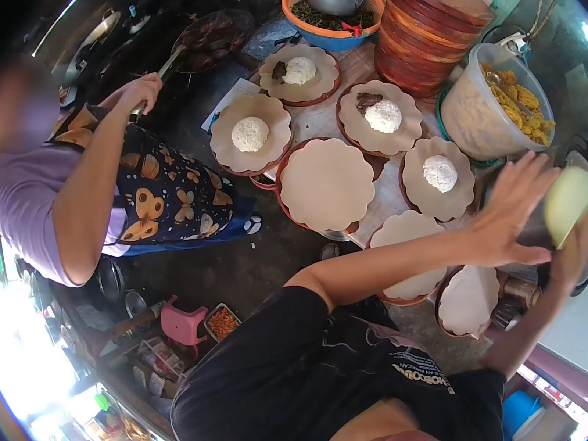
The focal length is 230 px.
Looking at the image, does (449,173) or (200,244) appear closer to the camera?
(449,173)

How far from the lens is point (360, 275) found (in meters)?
0.267

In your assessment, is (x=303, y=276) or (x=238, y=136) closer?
(x=303, y=276)

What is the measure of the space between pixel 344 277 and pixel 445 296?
47.8 cm

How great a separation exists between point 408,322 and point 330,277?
1344mm

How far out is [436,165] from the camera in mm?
506

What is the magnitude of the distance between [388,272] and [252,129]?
0.492 metres

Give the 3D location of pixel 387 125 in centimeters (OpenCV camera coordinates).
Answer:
(24.7, -25.8, 53.4)

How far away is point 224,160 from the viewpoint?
2.011ft

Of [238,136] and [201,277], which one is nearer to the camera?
[238,136]

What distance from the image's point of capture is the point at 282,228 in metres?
1.375

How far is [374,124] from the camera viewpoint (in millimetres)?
556

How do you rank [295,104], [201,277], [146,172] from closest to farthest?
[146,172] → [295,104] → [201,277]

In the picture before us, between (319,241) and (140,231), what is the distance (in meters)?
1.018

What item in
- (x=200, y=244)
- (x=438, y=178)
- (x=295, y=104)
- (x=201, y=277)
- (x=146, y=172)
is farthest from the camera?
(x=201, y=277)

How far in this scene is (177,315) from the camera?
1.340 metres

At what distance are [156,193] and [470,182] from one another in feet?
2.876

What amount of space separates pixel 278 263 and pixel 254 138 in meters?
0.980

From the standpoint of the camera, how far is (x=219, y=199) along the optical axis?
85.2 cm

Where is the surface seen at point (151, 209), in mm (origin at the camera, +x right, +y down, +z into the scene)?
(-368, -29, 501)

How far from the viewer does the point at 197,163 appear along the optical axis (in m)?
0.776

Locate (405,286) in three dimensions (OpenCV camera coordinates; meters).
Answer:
(0.309, 0.186, 0.556)

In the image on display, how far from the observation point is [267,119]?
1.972ft
